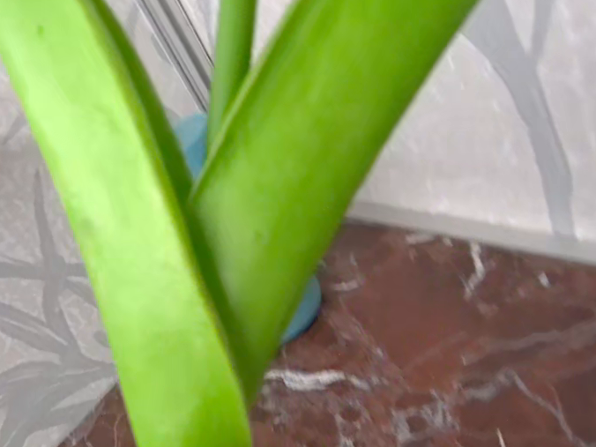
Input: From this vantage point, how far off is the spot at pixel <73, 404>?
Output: 72.2cm.
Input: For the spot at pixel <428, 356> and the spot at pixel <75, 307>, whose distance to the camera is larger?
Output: I'd go with the spot at pixel <75, 307>.
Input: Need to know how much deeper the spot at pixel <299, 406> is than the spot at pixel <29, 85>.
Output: Roughly 45.7cm farther from the camera.
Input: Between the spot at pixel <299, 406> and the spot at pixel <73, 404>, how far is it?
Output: It's about 35.8cm.
